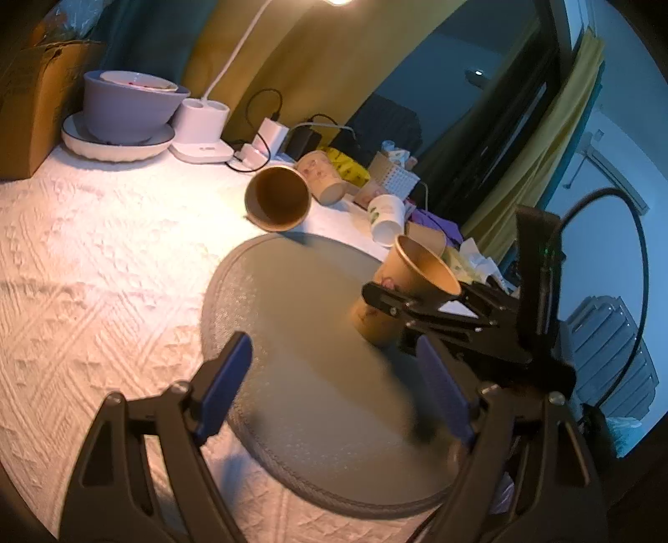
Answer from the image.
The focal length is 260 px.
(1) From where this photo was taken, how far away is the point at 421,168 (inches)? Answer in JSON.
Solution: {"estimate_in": 49.0}
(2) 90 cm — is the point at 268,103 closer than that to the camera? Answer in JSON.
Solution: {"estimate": true}
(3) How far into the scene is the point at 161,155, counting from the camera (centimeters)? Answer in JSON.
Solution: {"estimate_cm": 27.1}
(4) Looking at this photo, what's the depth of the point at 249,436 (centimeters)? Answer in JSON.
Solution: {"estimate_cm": 11.4}
